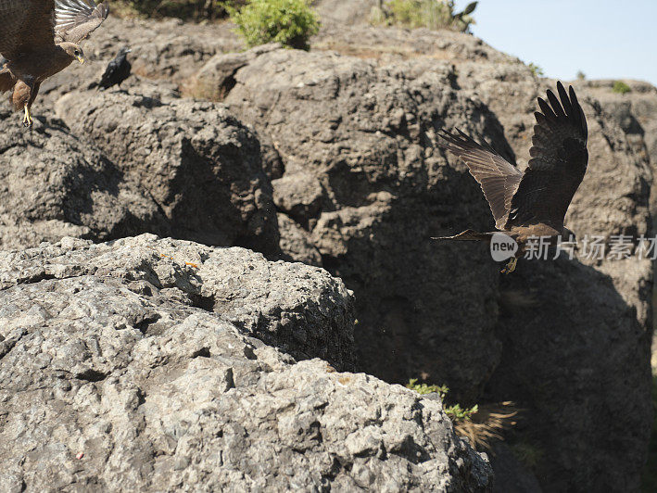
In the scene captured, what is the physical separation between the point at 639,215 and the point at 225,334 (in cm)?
1024

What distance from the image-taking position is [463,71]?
35.2ft

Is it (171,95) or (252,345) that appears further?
(171,95)

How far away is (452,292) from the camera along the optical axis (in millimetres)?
8384

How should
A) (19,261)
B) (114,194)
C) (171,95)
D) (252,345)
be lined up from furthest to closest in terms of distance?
(171,95) > (114,194) > (19,261) > (252,345)

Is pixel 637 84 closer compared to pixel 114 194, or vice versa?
pixel 114 194

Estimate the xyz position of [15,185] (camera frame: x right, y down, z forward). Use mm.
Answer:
(-2732, -529, 5235)

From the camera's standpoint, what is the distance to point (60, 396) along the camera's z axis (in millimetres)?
2599

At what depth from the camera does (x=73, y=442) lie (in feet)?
7.94

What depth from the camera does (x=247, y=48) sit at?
9938 millimetres

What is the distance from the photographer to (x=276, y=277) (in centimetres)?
409

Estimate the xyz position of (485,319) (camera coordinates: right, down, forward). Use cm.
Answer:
(226, 105, 868)

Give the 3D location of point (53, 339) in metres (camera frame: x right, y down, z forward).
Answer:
(-1.29, 0.44, 2.81)

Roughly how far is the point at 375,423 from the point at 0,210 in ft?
13.4

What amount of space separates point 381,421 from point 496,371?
769 centimetres

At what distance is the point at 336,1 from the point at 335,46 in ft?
22.1

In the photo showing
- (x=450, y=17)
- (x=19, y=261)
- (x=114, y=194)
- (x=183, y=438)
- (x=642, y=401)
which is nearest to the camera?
(x=183, y=438)

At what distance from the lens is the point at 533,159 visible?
15.7 ft

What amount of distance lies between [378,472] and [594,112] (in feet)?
34.2

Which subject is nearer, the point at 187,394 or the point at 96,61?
the point at 187,394

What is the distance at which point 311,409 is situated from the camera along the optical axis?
2.52 meters

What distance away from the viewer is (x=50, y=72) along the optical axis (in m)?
5.19

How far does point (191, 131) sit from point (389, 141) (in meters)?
2.70
